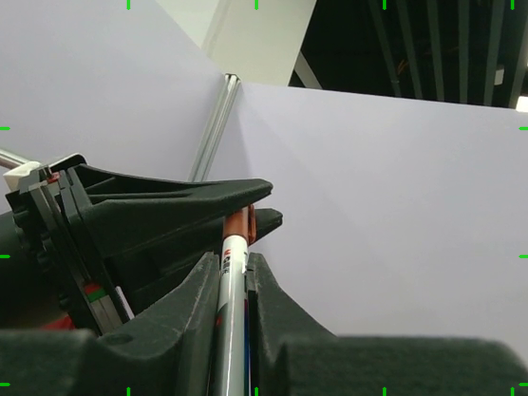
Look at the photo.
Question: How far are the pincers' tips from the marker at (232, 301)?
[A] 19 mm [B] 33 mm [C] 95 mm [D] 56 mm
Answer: B

